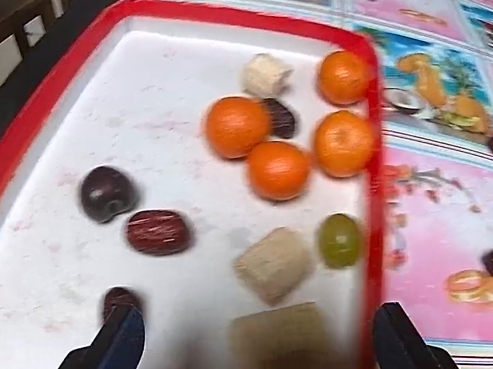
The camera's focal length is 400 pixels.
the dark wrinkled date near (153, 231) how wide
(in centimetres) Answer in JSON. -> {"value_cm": 2.1}
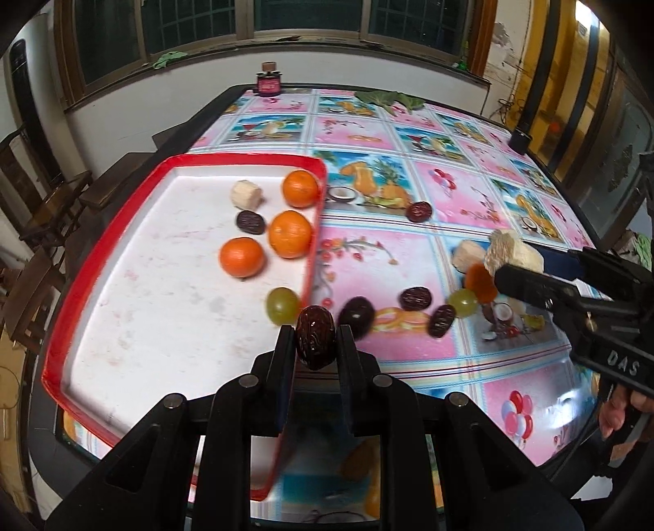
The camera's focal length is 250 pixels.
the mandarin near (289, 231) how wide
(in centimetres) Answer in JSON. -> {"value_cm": 3.3}
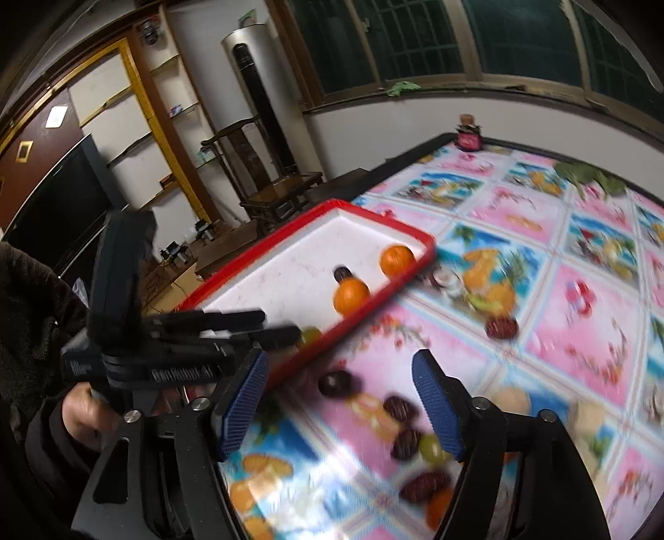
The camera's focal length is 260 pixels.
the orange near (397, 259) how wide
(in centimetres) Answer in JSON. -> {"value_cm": 3.5}
